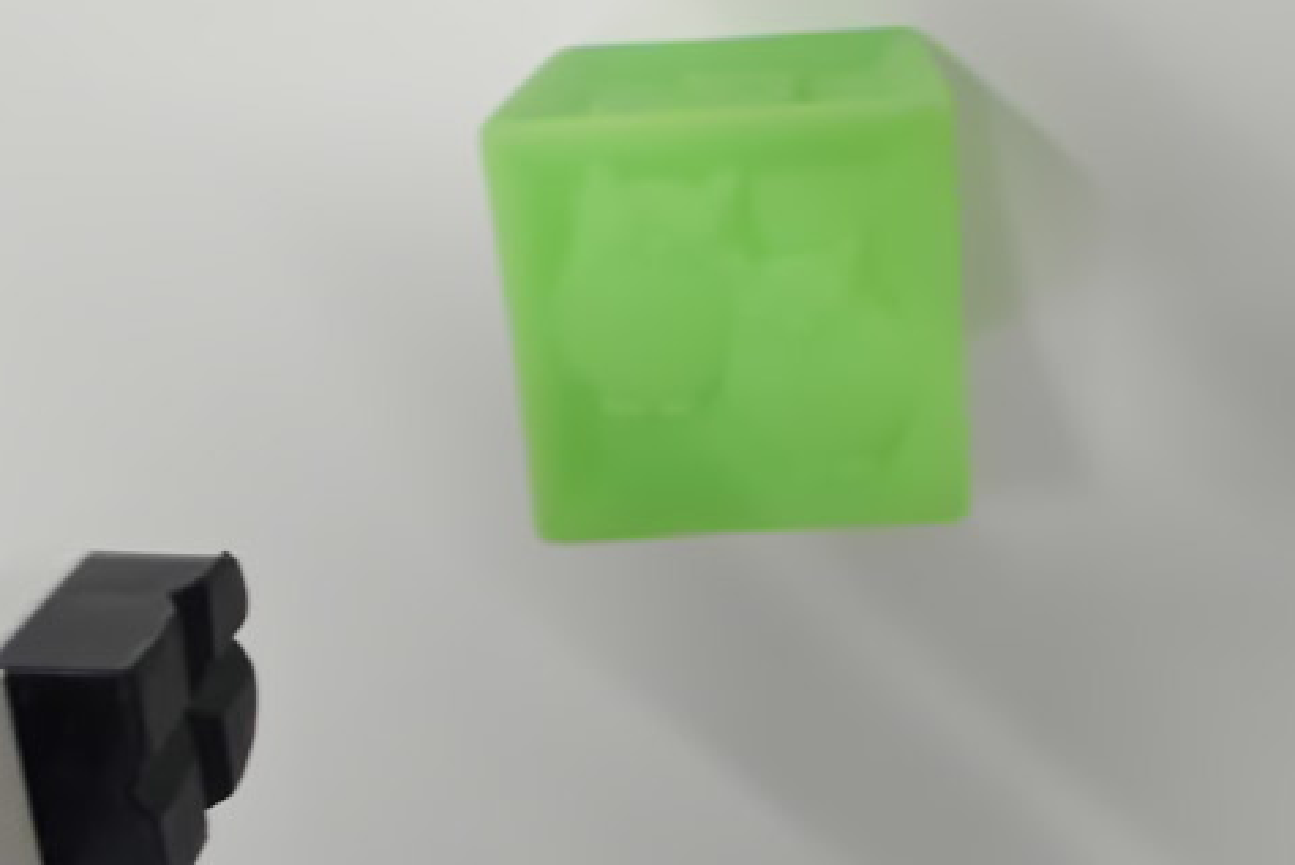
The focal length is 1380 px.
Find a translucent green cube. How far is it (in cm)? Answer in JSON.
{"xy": [729, 238], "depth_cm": 16.1}
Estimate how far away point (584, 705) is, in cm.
23.8
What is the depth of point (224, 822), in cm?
24.4
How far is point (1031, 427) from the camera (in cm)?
22.4
